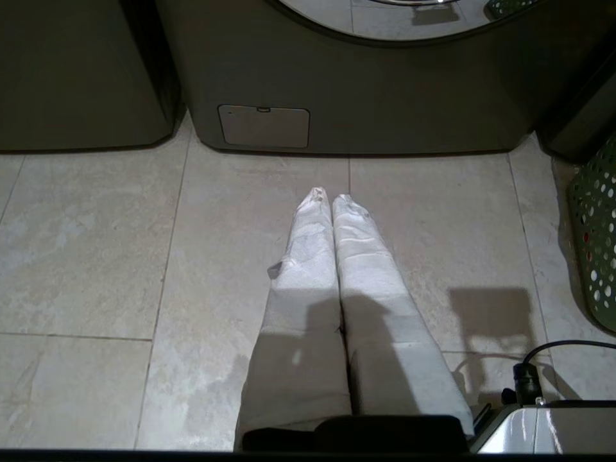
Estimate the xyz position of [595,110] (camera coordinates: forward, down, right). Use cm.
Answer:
(75.1, -21.1, 50.4)

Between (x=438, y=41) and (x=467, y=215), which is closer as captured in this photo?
(x=438, y=41)

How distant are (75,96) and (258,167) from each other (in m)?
0.343

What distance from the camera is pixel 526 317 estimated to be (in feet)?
2.399

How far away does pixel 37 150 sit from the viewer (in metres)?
0.805

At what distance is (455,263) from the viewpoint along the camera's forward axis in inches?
30.24

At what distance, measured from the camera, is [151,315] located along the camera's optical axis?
0.699m

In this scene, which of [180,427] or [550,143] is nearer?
[180,427]

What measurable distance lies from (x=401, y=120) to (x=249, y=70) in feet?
0.922

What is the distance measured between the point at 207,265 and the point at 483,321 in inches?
19.32

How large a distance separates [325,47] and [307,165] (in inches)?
10.87

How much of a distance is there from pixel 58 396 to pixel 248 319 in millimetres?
320

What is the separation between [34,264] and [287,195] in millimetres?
477

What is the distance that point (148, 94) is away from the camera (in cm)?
71.8

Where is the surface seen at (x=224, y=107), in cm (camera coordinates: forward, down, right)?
(71.3, -21.3, -14.5)

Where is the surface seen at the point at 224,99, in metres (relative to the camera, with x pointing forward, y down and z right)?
(0.697, -0.222, -0.142)

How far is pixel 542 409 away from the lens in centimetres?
43.1

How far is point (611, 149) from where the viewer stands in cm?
70.0

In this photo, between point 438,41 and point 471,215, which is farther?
point 471,215

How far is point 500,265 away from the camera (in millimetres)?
770

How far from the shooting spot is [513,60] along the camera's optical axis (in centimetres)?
64.2
